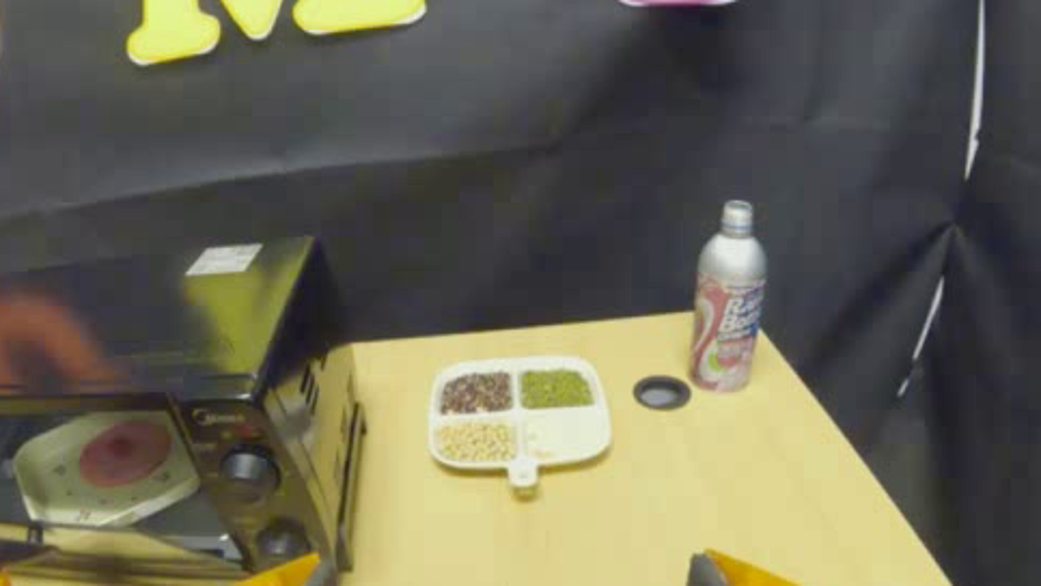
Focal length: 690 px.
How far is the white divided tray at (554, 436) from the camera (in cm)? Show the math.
True size ≈ 15.4 cm
Edge pixels: (430, 428), (609, 417)
Size in the image = sqrt((609 - 430)^2 + (428 - 417)^2) = 179 px
Distance from the camera = focal length * true size / size in the image = 690 * 15.4 / 179 = 59.4 cm
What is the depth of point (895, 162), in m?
0.76
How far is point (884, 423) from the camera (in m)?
0.95
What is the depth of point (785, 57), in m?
0.70
